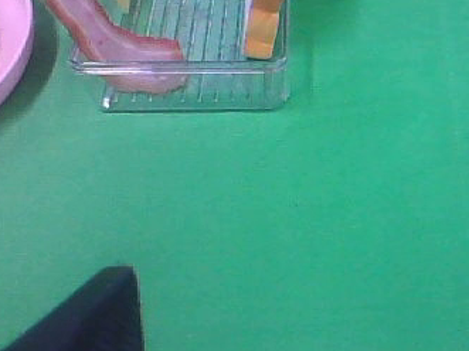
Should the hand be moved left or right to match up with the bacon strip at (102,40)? left
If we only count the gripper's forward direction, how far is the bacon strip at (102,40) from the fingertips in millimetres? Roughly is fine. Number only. 338
